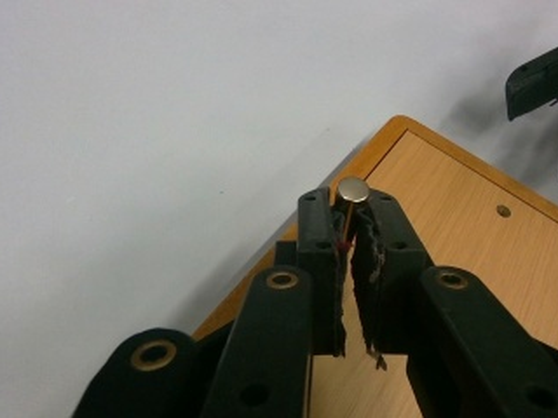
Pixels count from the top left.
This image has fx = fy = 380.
measured depth of point (269, 281) (cm): 7
measured depth of point (398, 129) (cm): 16
measured depth of point (251, 42) (cm): 21
measured depth of point (530, 126) (cm): 20
measured depth of point (14, 35) (cm): 19
